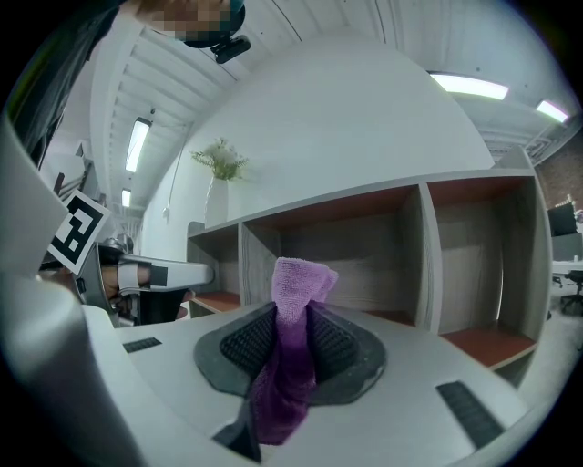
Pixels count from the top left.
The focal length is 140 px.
The vector from the surface at x=191, y=268 to the surface at x=221, y=129 has a length of 974 millimetres.
Looking through the camera, the surface at x=191, y=268 is about 137 millimetres away.
The estimated depth of the cloth at x=293, y=290 from the camera is 101 millimetres.
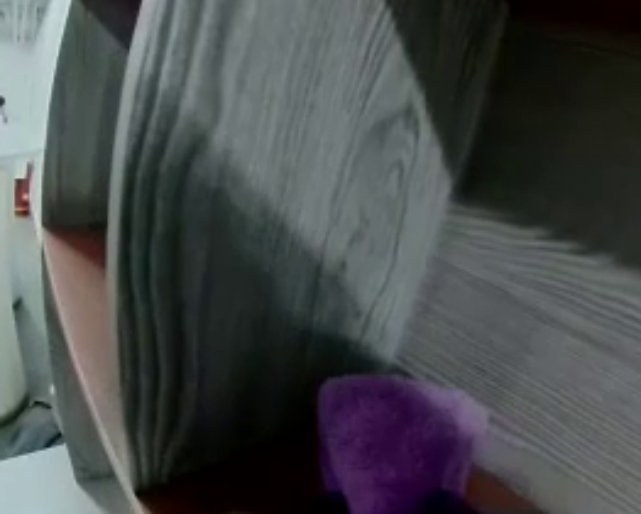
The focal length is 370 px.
The vector from the surface at x=382, y=72 to the purple cloth at x=392, y=432 has a length of 109 millimetres.
Looking through the camera, the surface at x=140, y=96 is about 74 millimetres away.
The estimated depth of the surface at x=434, y=329 from the camera is 181 millimetres.
